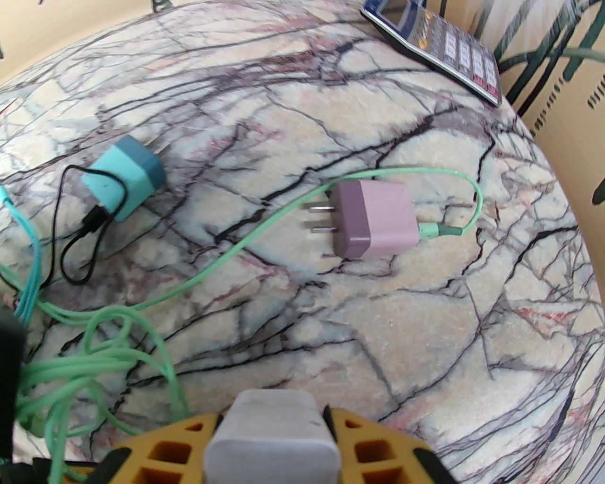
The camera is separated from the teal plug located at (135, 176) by 0.177 m.
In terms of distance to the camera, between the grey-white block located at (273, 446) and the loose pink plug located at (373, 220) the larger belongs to the loose pink plug.
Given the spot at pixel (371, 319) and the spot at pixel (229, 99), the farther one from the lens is the spot at pixel (229, 99).
